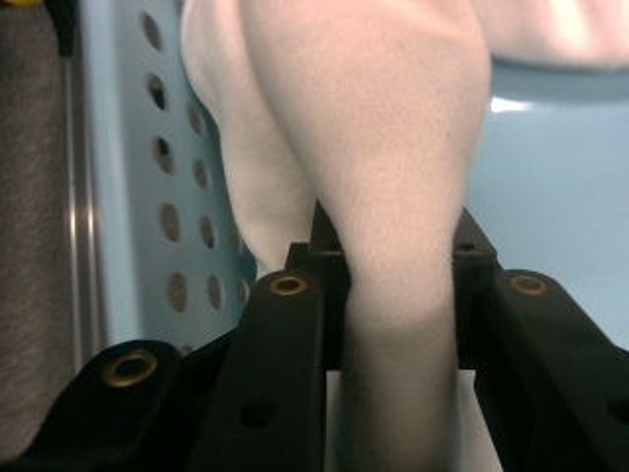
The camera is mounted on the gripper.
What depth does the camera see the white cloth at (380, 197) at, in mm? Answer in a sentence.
That's 77 millimeters.

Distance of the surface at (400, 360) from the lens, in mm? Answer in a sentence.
It's about 77 millimeters away.

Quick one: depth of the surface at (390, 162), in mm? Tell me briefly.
76 millimeters.

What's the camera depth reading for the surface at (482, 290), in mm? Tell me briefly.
Depth: 79 millimeters.

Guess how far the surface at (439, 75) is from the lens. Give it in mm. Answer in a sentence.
The camera is 76 millimeters from the surface at (439, 75).

